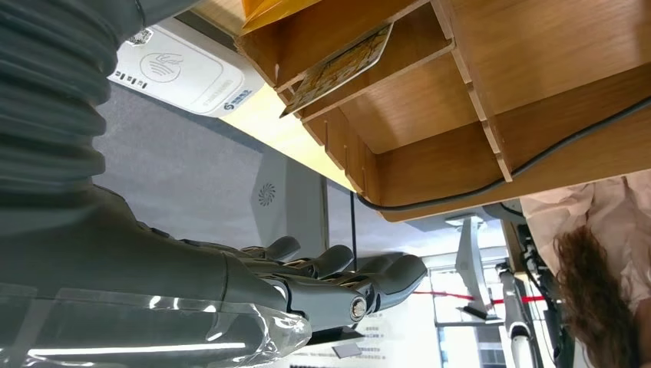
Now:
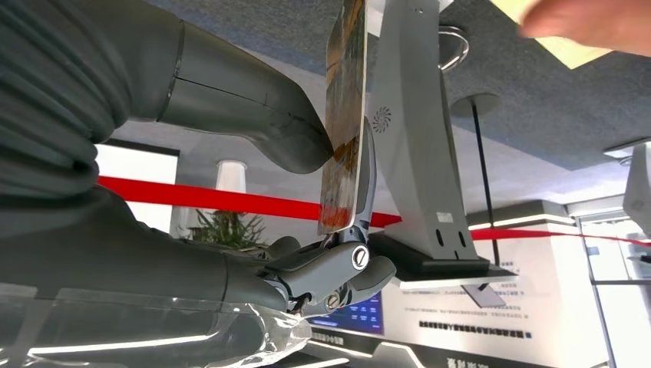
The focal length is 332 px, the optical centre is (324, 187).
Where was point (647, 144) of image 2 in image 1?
[472, 218]
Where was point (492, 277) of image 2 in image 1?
[343, 340]
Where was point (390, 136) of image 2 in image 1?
[272, 210]
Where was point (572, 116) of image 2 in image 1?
hidden
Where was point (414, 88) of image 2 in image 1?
[298, 171]
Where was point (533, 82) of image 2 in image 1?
hidden
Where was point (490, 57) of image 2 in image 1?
hidden
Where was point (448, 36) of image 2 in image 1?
hidden
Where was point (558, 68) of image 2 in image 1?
hidden
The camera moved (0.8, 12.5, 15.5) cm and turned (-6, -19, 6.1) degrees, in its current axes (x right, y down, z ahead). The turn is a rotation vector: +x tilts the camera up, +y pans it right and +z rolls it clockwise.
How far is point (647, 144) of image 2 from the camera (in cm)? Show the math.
Same point in image 1: (472, 218)
Lens distortion: small
With the camera's turn undone = (472, 218) rotated by (6, 19, -6.1) degrees = (635, 160)
Disparity in y = 160 − 144 = 16 px
Pixels from centre = 160 − 187 = -27 px
Depth = (focal length × move down − pixels from centre × move ahead) / disparity = (332 × 12.5 − (-27) × 15.5) / 16 = (4150 − (-418.5)) / 16 = 4568.5 / 16 = 285.5 cm
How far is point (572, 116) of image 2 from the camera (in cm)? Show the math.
Same point in image 1: hidden, so can't triangulate
Depth ≈ 238.1 cm
